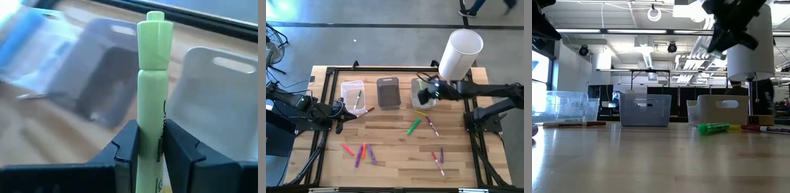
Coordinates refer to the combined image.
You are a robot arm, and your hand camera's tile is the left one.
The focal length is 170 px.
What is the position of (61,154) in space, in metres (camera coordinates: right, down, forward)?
(-0.137, 0.117, 0.356)

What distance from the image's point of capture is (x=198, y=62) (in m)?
0.28

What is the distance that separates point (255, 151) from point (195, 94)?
0.13 metres

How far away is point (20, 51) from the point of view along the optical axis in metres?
0.51

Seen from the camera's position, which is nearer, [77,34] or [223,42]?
[223,42]

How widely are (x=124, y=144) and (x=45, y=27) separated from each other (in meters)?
0.55

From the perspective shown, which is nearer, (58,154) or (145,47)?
(145,47)

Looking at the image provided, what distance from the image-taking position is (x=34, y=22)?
1.647 ft

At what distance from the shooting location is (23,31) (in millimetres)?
494

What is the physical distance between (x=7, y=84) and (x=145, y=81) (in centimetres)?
53.2

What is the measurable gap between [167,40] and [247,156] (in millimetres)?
243

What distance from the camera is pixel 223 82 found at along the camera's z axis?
0.29 m

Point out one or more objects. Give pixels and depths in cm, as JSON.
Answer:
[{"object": "yellow-green marker", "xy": [151, 69], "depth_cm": 9.0}, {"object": "white bin", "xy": [239, 102], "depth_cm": 28.0}]

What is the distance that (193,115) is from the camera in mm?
299

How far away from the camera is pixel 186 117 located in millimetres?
301

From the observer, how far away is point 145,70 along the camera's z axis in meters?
0.09

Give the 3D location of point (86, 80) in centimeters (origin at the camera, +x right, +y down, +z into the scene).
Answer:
(-9.8, -3.8, 40.7)

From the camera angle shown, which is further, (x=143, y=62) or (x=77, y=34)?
(x=77, y=34)
